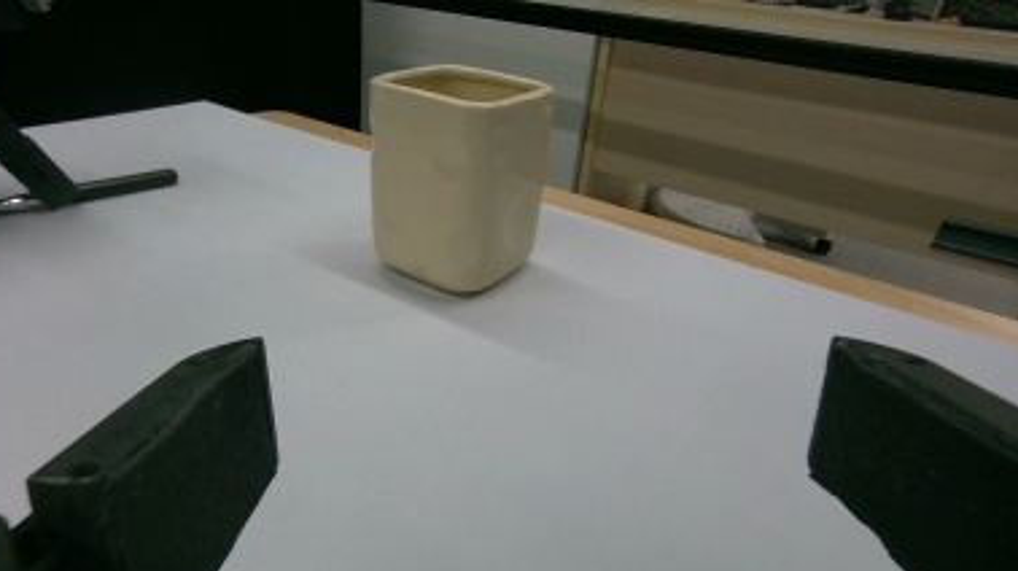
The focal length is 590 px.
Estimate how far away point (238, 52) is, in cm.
140.5
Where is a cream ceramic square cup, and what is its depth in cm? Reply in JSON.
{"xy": [459, 117], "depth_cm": 27.4}
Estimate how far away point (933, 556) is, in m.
0.074
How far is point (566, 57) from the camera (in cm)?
142.4
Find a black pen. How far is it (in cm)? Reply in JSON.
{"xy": [98, 189], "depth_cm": 40.7}
